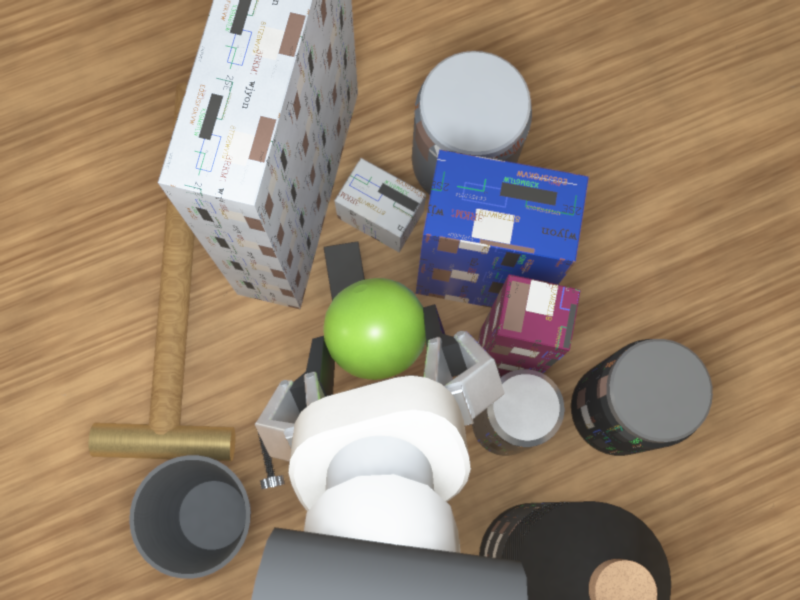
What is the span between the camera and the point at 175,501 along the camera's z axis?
0.777m

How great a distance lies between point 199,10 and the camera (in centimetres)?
88.2

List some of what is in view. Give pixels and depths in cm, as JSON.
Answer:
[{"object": "box", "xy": [529, 325], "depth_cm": 62.2}, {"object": "jar", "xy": [470, 112], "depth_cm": 73.1}]

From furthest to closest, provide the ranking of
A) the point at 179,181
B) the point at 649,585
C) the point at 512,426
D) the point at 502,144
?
the point at 502,144, the point at 512,426, the point at 179,181, the point at 649,585

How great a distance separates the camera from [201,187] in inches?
21.35

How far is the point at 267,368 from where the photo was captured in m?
0.819

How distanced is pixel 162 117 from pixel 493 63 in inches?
11.82

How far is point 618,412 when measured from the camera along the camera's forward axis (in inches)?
26.62

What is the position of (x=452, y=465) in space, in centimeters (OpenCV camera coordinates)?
(2.5, 7.8, 47.3)

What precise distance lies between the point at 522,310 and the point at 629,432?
131 millimetres

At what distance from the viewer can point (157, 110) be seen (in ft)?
2.831

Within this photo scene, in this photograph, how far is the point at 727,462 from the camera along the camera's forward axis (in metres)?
0.808

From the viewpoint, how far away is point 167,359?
2.604 ft

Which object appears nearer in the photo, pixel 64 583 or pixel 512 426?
pixel 512 426

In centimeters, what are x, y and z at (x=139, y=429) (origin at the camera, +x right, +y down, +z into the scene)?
(-20.4, 10.1, 78.4)

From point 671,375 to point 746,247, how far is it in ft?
0.715

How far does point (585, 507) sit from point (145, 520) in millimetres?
329

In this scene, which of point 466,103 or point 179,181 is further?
point 466,103
